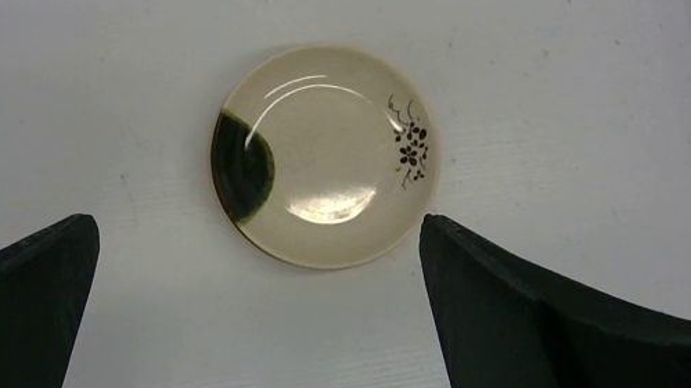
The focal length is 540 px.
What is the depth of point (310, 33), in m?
0.414
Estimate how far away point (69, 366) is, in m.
0.377
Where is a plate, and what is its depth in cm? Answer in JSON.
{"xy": [324, 162], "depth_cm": 38.1}
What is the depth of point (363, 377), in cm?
37.8
